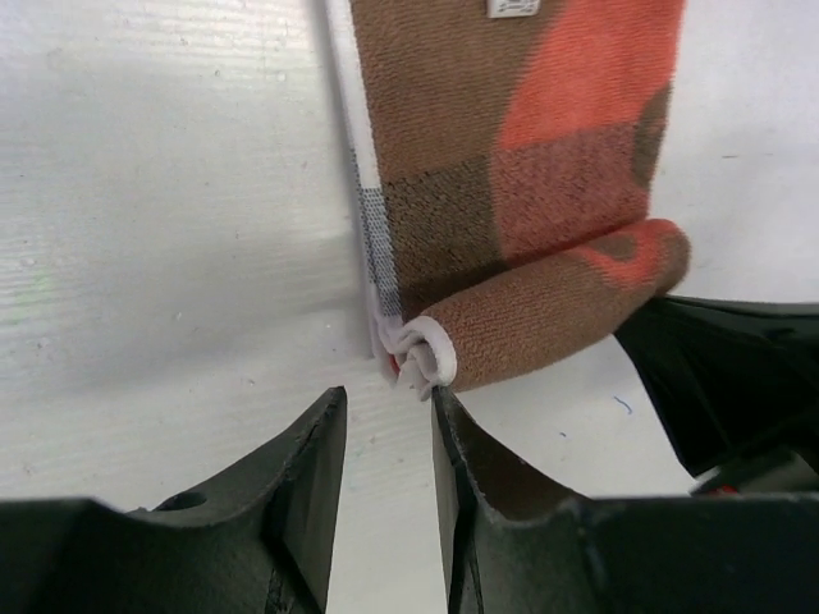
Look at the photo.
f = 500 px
How far in front of the end effector tip, along its axis, is the towel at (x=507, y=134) in centimetres? No need to be exact.
8 centimeters
Which direction and how far sideways to align the fingertips with the towel in centimetres? No need to be exact.
4 centimeters to the right
